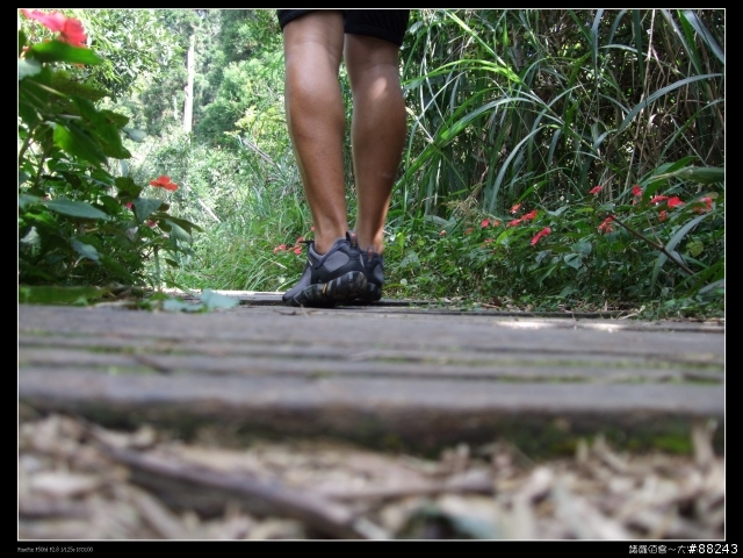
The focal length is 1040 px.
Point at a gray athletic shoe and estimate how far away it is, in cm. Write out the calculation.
Pixel: (330, 276)
Opposite edges: (289, 305), (360, 251)
Apparent size = √((360 − 289)² + (305 − 251)²) = 89 px
Real size ≈ 14.7 cm
Depth = focal length × real size / apparent size = 1040 × 14.7 / 89 = 171.8 cm
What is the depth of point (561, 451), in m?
0.818
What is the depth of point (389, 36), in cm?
192.7
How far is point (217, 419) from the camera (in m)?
0.809
